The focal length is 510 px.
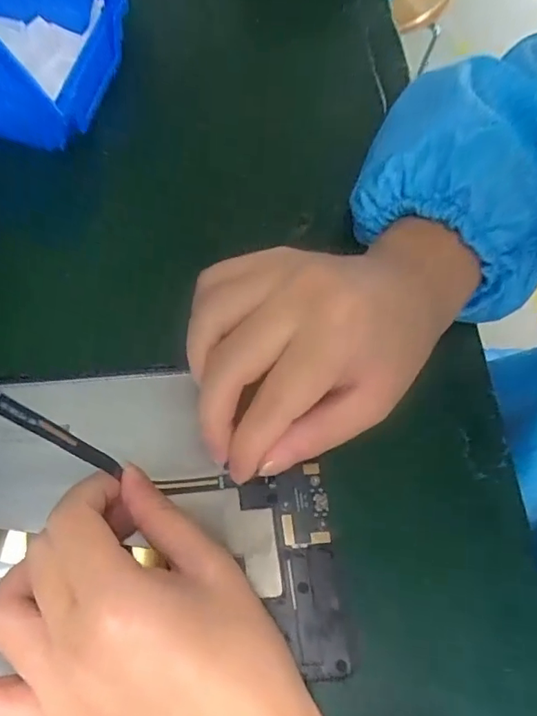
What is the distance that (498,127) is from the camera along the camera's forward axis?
279 mm

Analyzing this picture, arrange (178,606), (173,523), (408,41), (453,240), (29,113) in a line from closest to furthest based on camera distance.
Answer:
(178,606) → (173,523) → (453,240) → (29,113) → (408,41)

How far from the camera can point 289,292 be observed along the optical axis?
21.7 centimetres

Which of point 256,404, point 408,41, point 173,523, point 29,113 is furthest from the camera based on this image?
point 408,41

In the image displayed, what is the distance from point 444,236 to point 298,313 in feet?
0.326

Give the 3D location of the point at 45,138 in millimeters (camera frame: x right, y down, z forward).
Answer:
(-135, -127, 312)

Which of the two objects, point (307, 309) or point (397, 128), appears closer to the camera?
point (307, 309)

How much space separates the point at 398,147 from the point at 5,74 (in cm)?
20.6

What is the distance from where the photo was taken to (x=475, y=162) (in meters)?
0.276

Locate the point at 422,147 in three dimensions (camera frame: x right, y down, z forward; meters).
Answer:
(0.069, -0.094, 0.281)

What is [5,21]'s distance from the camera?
13.93 inches

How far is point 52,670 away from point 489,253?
25.6 centimetres

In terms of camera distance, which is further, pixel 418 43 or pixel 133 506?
pixel 418 43

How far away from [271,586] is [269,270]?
5.36 inches

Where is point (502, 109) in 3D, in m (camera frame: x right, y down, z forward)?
(0.103, -0.108, 0.282)

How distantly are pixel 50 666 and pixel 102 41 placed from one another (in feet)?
1.166

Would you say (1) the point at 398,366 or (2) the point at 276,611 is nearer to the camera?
(2) the point at 276,611

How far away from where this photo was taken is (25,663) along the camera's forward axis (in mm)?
147

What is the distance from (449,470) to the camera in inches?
11.23

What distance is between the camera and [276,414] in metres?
0.206

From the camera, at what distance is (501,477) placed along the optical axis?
11.06 inches

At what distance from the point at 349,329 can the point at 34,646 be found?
0.163 m

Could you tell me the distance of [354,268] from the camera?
0.239 m
